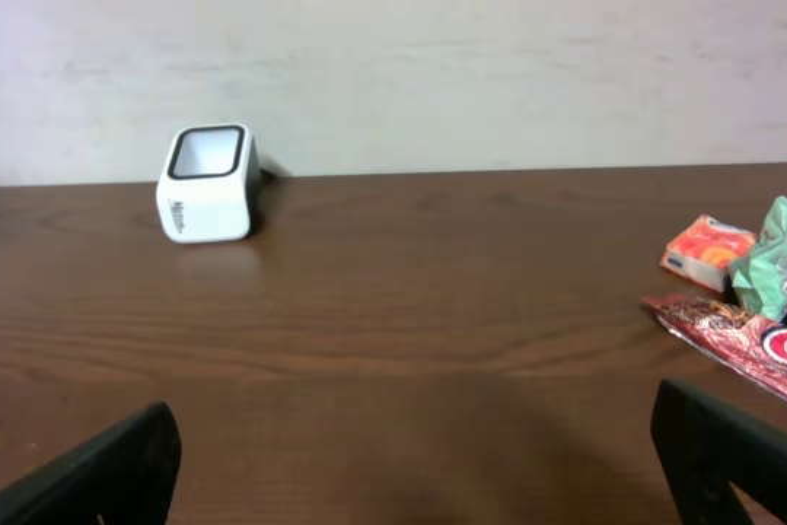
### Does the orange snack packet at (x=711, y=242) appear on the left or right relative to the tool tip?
right

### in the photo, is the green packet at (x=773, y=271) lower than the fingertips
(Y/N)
N

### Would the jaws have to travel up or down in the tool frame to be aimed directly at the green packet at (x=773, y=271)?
down

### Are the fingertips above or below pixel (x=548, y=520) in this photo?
above

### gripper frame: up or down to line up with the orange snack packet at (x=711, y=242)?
down

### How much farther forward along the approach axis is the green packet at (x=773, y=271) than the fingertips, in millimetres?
227

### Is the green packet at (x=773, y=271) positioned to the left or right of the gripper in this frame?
right

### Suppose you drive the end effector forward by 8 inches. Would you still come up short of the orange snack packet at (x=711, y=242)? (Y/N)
Y

